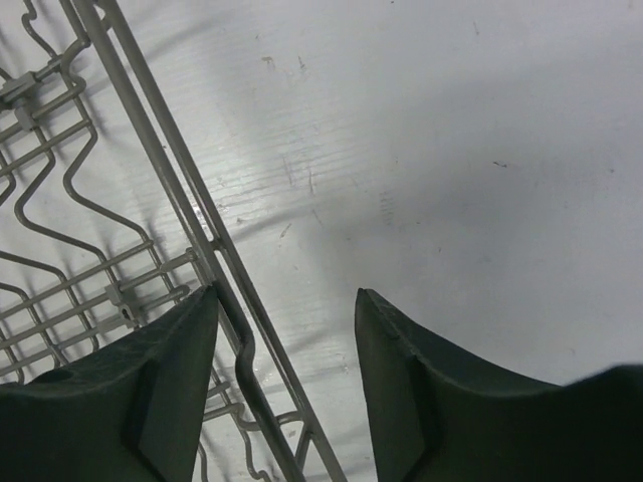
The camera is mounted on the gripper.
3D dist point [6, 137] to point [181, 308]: 187 millimeters
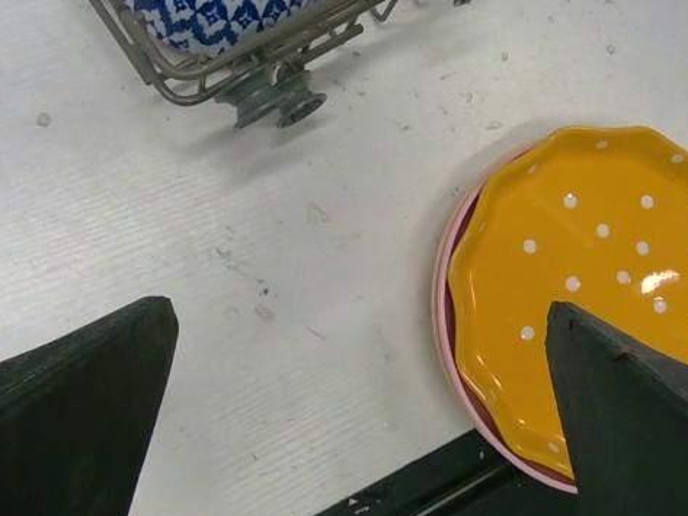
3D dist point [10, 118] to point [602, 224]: 314 millimeters
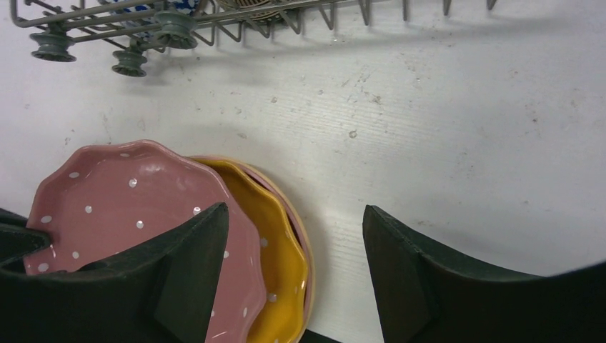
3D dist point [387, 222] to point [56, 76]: 434 millimeters
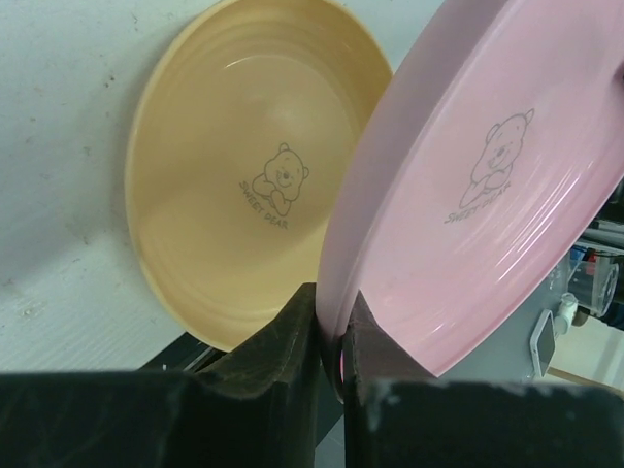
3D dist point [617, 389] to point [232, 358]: 2667 millimeters
